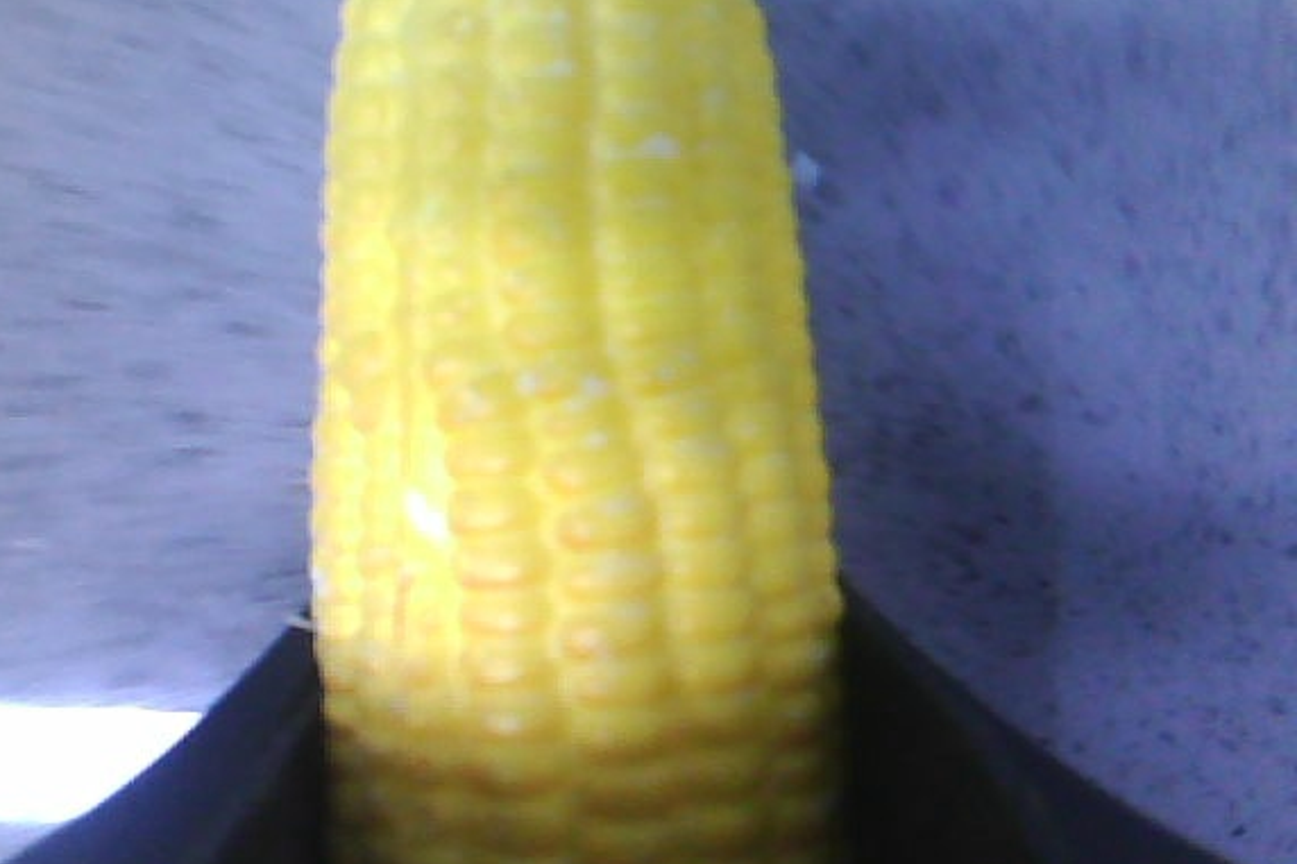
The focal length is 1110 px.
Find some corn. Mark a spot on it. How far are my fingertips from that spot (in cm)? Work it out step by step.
Where the fingertips would meet: at (593, 665), depth ≈ 11.7 cm
Corn: at (579, 606), depth ≈ 7.8 cm
Forward = object depth − fingertip depth = 7.8 − 11.7 = -3.9 cm
Right of the fingertips ≈ -0.2 cm
Down from the fingertips ≈ -1.5 cm
Total distance = √(forward² + right² + down²) = √((-3.9)² + (-0.2)² + (-1.5)²) = 4.2 cm
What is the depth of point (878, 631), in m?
0.091
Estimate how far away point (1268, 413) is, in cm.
18.5
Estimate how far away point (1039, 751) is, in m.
0.076
